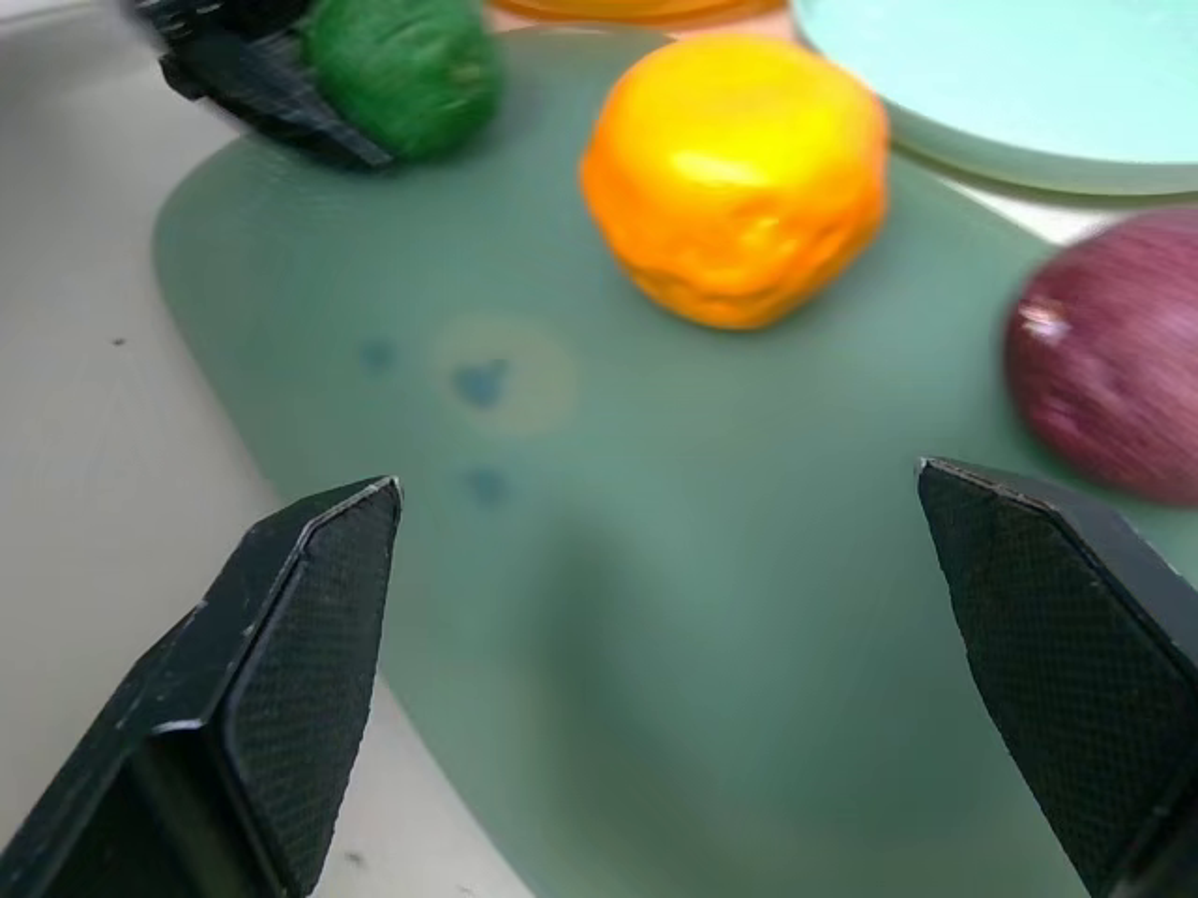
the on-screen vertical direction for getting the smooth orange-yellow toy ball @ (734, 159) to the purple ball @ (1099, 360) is down
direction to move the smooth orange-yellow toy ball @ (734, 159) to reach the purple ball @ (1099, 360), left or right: right
